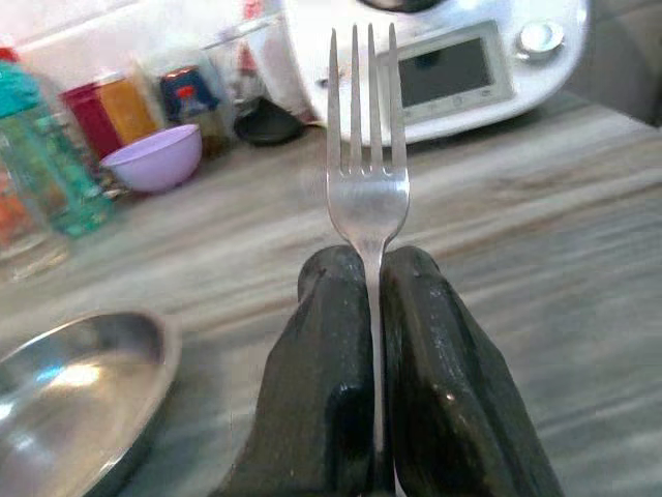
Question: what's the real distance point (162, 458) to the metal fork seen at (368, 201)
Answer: 154 mm

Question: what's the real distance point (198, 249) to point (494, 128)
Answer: 307 mm

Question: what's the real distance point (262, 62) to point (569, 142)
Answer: 435 mm

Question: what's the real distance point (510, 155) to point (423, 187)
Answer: 80 mm

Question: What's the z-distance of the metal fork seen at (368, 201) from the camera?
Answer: 116 mm

